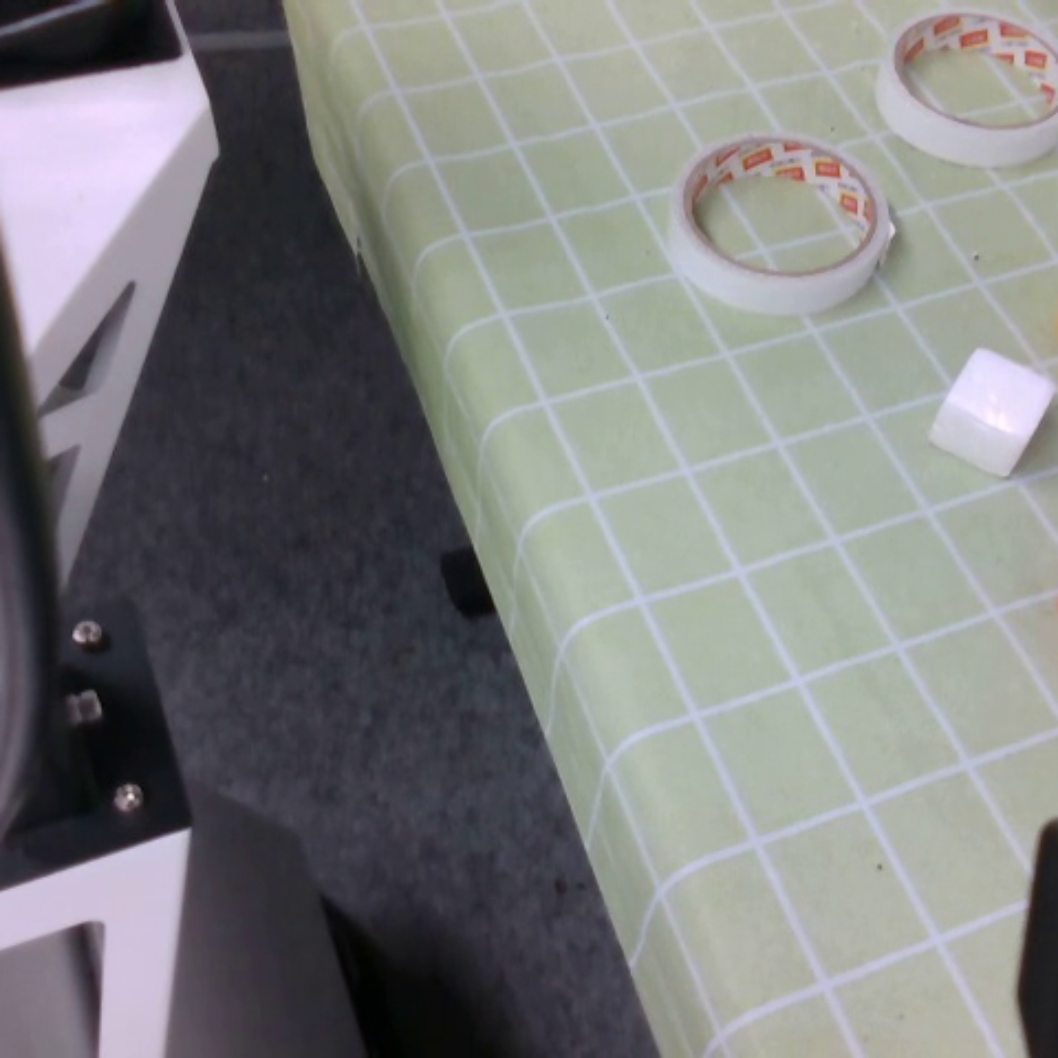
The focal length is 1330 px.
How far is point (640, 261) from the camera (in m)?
0.578
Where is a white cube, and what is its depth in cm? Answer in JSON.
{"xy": [995, 406], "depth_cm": 51.0}
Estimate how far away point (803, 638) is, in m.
0.484
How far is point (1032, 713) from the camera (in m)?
0.472
